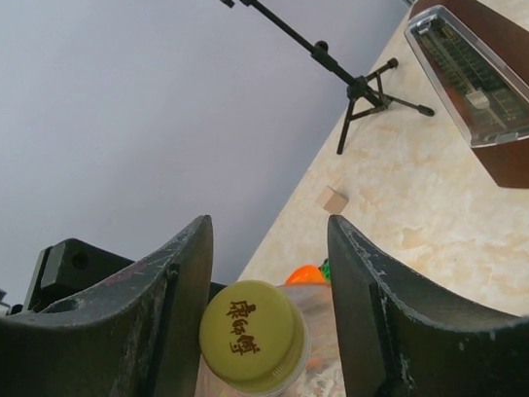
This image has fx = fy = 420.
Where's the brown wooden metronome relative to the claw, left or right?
The brown wooden metronome lies to the gripper's right.

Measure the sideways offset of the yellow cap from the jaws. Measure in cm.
The arm's lateral step to align the jaws with the yellow cap is 0.5 cm left.

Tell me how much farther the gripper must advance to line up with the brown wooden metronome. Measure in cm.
Along the tool axis, the brown wooden metronome sits beyond the tool tip by 18.0 cm.

